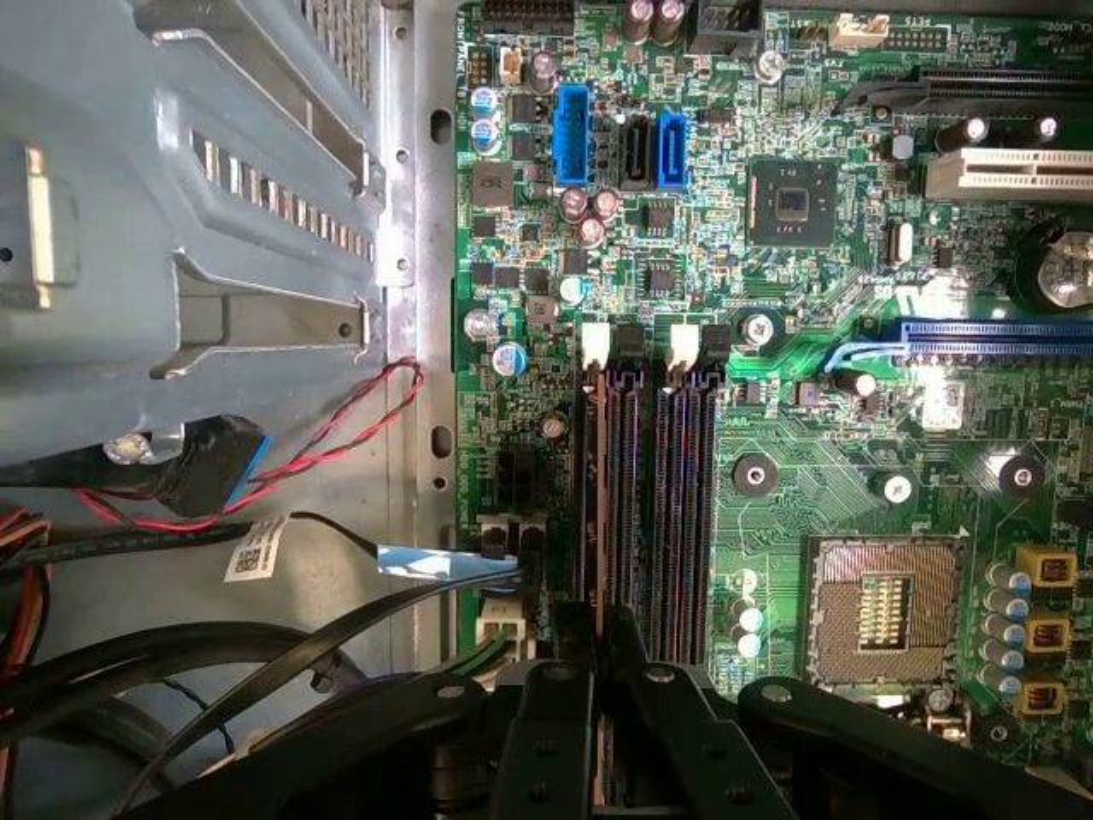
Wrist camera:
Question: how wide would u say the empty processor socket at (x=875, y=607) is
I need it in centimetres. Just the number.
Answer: 4.1

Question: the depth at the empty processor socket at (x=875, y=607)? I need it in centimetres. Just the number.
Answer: 18.6

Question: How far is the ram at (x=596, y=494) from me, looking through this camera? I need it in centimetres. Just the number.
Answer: 16.9

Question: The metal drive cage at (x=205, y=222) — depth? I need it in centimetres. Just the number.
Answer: 7.9

